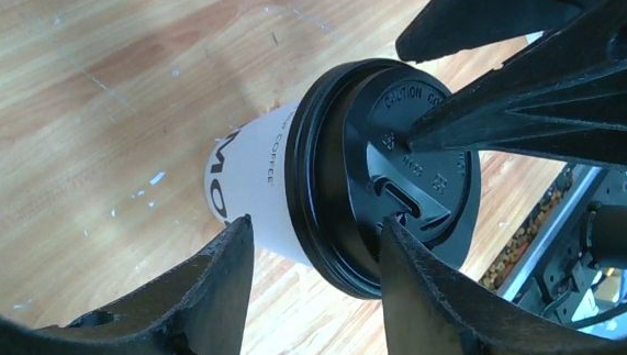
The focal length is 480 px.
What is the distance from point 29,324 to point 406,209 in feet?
0.55

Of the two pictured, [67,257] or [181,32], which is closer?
[67,257]

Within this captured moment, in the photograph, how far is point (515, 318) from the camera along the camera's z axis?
77mm

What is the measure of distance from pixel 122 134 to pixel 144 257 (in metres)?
0.06

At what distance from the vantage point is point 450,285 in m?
0.09

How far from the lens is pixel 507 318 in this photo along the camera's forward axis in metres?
0.08

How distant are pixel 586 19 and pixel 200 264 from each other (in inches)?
4.21

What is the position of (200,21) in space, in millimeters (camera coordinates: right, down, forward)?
(-60, -83, 251)

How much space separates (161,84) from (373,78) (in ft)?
0.41

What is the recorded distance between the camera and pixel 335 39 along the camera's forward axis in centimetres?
30.2

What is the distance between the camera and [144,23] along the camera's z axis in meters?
0.23

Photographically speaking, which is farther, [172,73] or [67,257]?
[172,73]

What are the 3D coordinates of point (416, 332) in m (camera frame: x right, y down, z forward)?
(0.020, 0.030, 0.091)

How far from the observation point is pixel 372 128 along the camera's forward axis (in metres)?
0.16

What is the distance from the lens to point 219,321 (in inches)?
3.62

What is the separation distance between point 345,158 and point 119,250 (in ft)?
0.44

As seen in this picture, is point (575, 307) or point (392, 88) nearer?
point (392, 88)

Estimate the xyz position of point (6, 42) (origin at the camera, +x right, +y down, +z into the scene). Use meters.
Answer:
(-0.131, -0.058, 0.202)

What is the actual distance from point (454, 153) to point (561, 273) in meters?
0.33

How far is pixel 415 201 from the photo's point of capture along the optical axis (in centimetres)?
17.2

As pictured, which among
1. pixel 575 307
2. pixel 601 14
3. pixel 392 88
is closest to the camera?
pixel 601 14

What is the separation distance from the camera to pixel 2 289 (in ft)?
0.65

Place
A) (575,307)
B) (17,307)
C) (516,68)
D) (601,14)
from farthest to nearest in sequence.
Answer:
(575,307)
(17,307)
(516,68)
(601,14)
